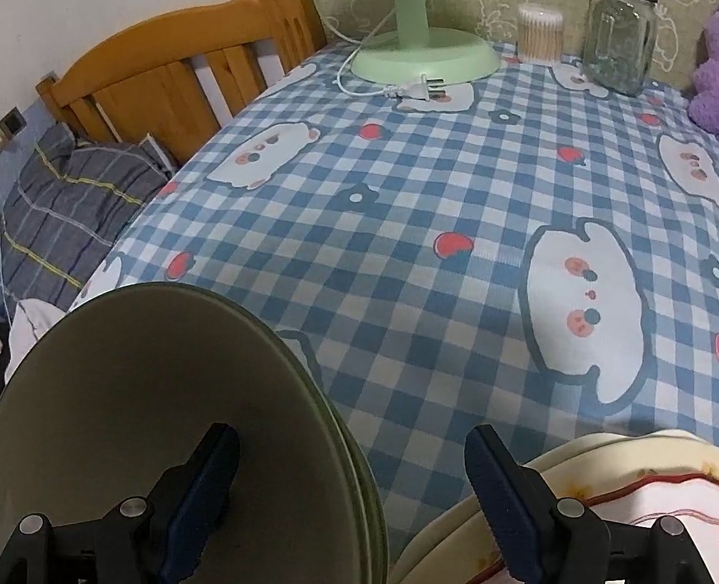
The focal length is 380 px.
For the spot at pixel (77, 135) versus the spot at pixel (477, 201), the deeper object is the spot at pixel (77, 135).
The camera sees the spot at pixel (252, 206) at a depth of 26.6 cm.
Between the spot at pixel (174, 219) and the spot at pixel (101, 474), the lens is nearest to the spot at pixel (101, 474).
